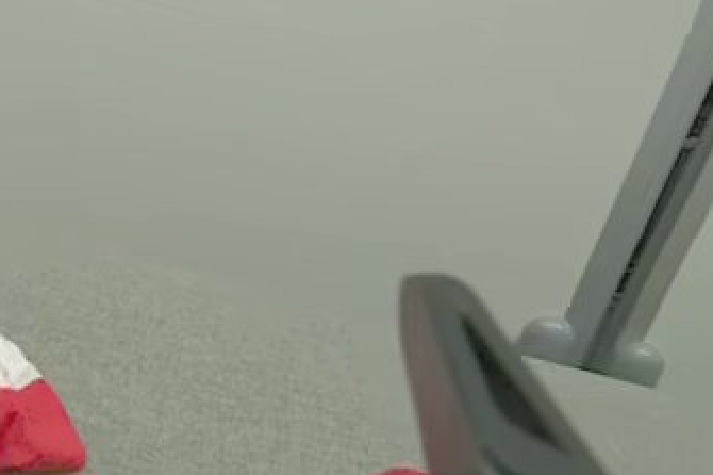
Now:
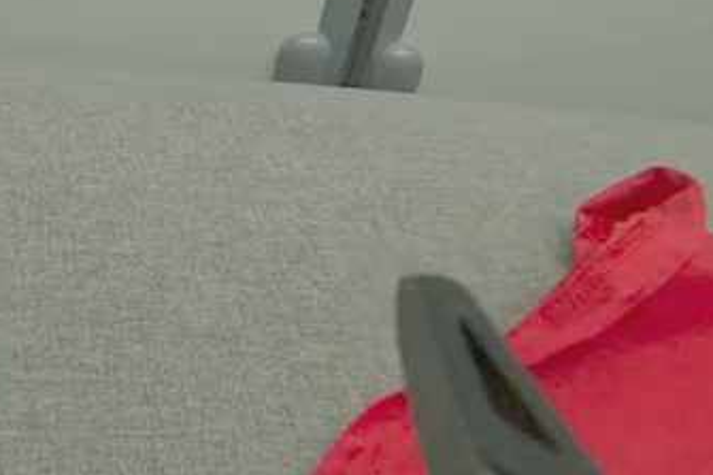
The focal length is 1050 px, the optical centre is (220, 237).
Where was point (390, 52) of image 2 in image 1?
[632, 349]
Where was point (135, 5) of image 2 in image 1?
[399, 268]
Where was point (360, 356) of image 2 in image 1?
out of view
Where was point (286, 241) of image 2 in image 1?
out of view
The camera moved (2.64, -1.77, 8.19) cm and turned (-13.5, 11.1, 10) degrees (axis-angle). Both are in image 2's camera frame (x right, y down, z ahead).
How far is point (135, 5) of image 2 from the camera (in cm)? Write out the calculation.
In image 1: (399, 268)
Lens distortion: small
With the camera's turn undone = (399, 268) rotated by (13.5, -11.1, -10) degrees = (177, 5)
Disparity in x = 177 - 135 = 42 px
Pixels from centre = 177 - 220 = -43 px
Depth = (focal length · move right - pixels from centre · move ahead) / disparity = (1050 · 2.64 - (-43) · 8.19) / 42 = (2772 - (-352.17)) / 42 = 3124.17 / 42 = 74.4 cm
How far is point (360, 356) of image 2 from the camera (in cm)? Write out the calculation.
In image 1: out of view, so can't triangulate
Depth by eye ≈ 27.7 cm
